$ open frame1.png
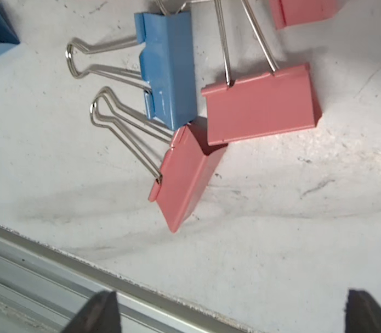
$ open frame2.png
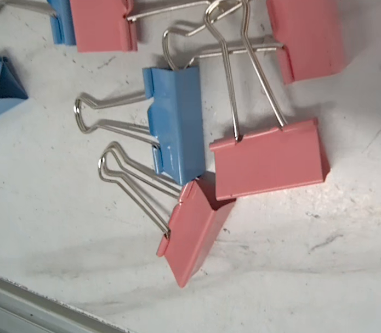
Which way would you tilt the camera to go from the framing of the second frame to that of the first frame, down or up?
Down
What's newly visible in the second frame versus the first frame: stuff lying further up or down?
Up
